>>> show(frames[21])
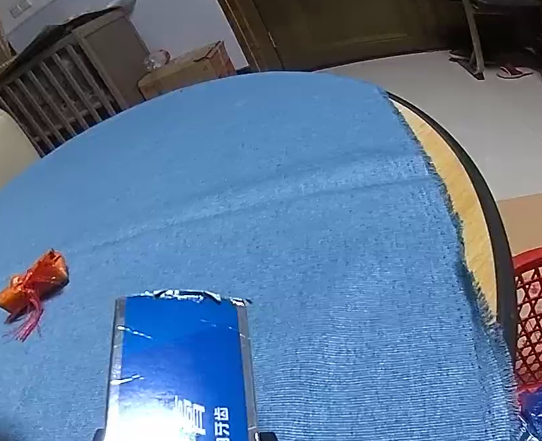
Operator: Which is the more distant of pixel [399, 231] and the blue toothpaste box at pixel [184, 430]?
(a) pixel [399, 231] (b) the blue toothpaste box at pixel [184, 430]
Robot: a
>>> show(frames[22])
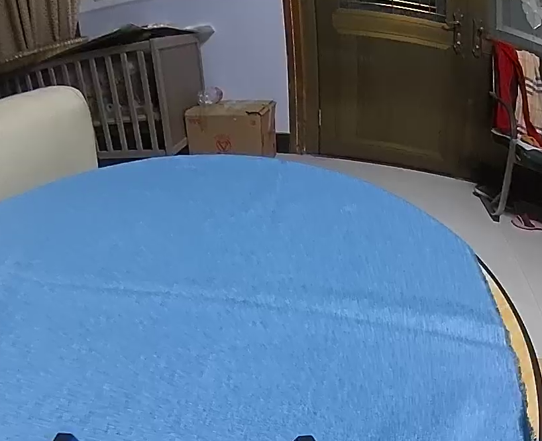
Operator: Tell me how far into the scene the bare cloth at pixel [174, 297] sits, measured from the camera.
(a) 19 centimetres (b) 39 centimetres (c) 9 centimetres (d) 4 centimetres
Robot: b
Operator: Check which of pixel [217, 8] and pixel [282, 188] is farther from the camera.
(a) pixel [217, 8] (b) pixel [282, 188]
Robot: a
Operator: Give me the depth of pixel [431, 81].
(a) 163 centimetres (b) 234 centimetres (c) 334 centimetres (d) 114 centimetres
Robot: b
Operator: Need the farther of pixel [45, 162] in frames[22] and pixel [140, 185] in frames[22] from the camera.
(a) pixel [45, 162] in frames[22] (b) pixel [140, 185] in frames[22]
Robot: a
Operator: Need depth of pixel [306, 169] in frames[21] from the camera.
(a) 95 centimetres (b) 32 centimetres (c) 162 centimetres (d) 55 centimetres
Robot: b
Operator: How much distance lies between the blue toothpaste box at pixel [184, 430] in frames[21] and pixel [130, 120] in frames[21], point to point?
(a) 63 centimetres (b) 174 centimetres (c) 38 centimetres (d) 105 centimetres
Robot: a
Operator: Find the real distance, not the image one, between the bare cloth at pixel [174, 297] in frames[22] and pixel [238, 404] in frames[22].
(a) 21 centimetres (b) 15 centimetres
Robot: b
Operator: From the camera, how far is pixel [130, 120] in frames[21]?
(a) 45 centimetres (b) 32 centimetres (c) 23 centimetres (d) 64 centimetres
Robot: d
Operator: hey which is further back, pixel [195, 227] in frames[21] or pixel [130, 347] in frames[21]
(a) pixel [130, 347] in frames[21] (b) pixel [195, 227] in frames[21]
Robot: b
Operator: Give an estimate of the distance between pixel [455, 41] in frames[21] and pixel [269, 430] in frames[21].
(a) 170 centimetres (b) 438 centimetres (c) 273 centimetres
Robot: c
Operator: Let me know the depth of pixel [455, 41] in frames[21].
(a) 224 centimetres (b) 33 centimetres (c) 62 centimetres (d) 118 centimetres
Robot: a
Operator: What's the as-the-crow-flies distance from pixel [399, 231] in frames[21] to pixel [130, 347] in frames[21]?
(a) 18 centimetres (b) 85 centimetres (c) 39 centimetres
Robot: a
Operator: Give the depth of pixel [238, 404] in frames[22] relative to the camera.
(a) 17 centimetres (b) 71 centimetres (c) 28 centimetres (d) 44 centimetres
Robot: c
